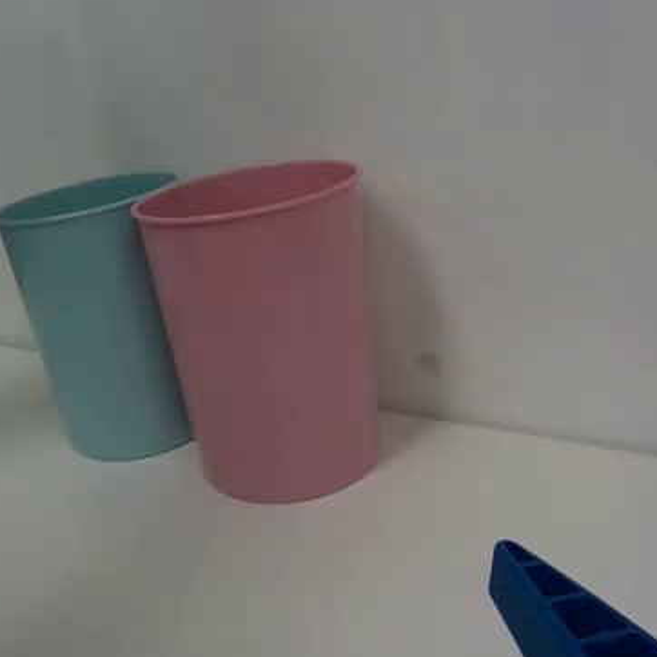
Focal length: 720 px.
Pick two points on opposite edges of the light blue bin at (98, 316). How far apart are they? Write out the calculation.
Real span ≈ 26.5 cm
Edge pixels: (83, 184), (100, 459)
Span in pixels = sqrt((100 - 83)^2 + (459 - 184)^2) = 276 px
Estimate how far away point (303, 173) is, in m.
0.566
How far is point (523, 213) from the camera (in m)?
0.495
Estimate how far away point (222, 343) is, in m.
0.485
